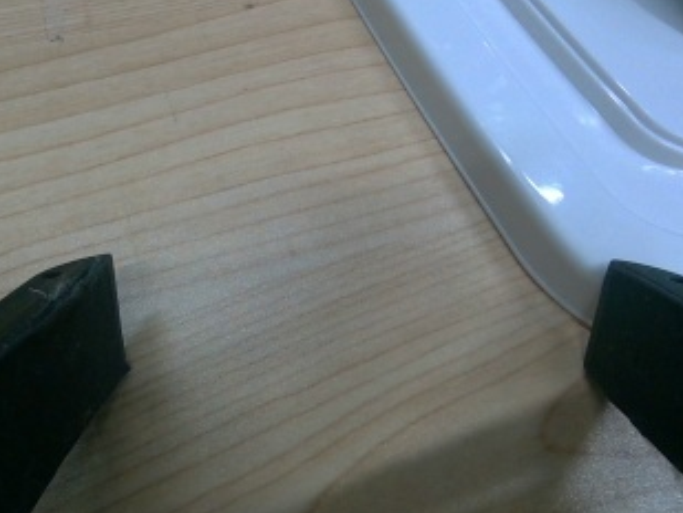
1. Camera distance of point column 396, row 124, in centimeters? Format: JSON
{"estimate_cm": 12.4}
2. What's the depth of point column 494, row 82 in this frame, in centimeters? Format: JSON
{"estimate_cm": 11.3}
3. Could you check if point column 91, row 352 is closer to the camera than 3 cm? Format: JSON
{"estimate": false}
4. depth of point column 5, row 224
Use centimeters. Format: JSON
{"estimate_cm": 10.6}
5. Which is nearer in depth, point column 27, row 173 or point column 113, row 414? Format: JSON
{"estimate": "point column 113, row 414"}
